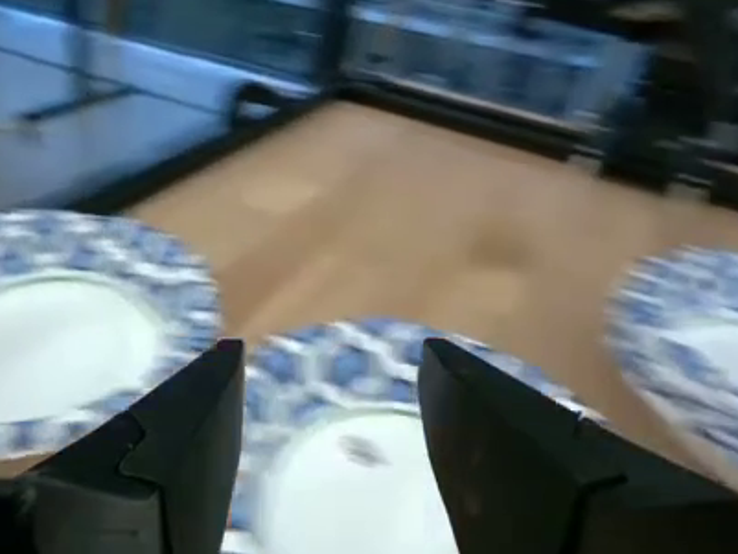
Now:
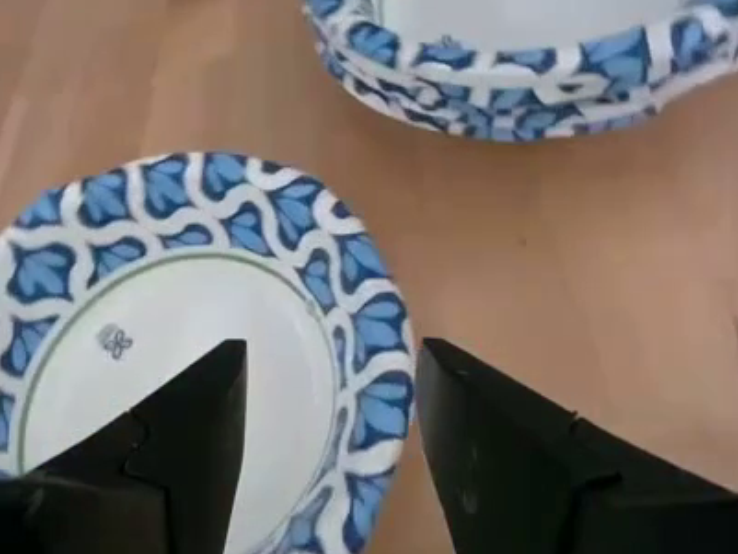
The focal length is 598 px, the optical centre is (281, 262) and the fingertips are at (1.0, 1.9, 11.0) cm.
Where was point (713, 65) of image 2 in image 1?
out of view
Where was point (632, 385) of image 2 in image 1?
out of view
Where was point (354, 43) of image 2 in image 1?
[671, 354]
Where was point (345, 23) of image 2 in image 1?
[669, 339]
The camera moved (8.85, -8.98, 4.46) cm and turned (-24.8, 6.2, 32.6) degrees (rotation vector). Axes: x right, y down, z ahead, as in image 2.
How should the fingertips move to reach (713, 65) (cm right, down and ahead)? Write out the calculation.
Match in image 1: out of view, so can't triangulate
Depth ≈ 20.0 cm
Right of the camera ≈ 14.6 cm
Down from the camera ≈ -6.7 cm
From the fingertips = (right, down, depth) − fingertips = (14.6, -6.7, 20.0) − (1.0, 1.9, 11.0) = (13.6, -8.6, 9.0) cm
Is that point where the fingertips would close? no
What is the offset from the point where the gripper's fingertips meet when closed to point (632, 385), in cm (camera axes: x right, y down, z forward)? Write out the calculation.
Match in image 1: out of view, so can't triangulate
Depth ≈ 19.7 cm
Right of the camera = (x − centre x) × depth / focal length = (632 − 281) × 19.7 / 598 = 11.6 cm
Down from the camera = (y − centre y) × depth / focal length = (385 − 262) × 19.7 / 598 = 4.1 cm
From the fingertips = (right, down, depth) − fingertips = (11.6, 4.1, 19.7) − (1.0, 1.9, 11.0) = (10.6, 2.2, 8.7) cm
Is that point where the fingertips would close? no
